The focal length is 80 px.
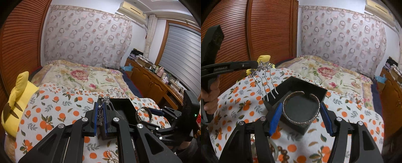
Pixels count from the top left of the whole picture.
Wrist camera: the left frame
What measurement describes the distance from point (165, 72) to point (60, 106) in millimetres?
2051

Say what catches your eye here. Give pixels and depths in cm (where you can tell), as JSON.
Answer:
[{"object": "blanket", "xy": [56, 106], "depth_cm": 23.5}, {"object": "yellow plush", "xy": [16, 100]}, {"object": "pearl necklace", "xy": [112, 156]}, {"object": "floral bedspread", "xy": [81, 75], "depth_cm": 104.0}, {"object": "black open jewelry box", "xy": [124, 106], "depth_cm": 29.6}, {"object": "silver hair comb", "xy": [100, 112]}]

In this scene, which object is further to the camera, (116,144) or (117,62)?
(117,62)

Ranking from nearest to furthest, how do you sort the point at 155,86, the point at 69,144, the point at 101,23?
the point at 69,144, the point at 155,86, the point at 101,23

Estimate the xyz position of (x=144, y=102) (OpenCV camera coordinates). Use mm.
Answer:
(255, 100, 392)

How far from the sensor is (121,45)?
6.136ft

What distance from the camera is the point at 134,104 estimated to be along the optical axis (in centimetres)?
35.9

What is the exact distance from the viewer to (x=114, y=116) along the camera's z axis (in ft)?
0.292

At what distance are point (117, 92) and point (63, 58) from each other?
5.643 feet

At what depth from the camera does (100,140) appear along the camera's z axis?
181mm

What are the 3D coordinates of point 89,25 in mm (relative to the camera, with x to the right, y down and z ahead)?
(-268, -1451, 1437)

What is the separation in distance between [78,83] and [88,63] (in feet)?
4.307

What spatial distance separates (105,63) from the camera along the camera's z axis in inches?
83.69

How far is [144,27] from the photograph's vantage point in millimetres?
1616

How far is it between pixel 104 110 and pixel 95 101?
215 mm

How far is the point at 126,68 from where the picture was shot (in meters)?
1.836

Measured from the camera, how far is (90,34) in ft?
5.242
